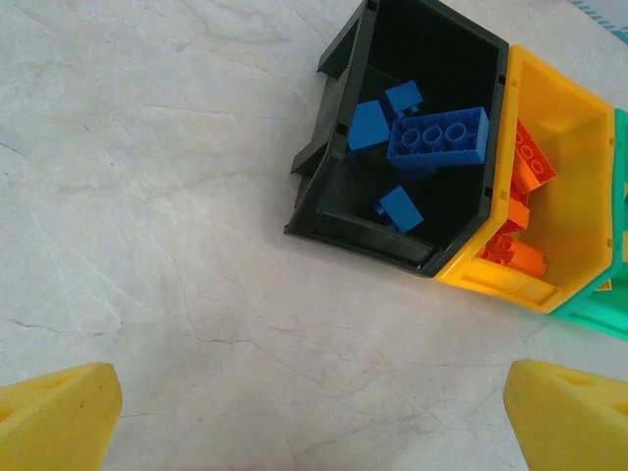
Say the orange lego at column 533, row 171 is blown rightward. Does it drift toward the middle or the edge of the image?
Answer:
the edge
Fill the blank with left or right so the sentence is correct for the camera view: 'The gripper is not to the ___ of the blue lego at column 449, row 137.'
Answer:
right
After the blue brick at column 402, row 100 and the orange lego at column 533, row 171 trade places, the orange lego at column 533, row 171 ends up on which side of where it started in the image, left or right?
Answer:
left
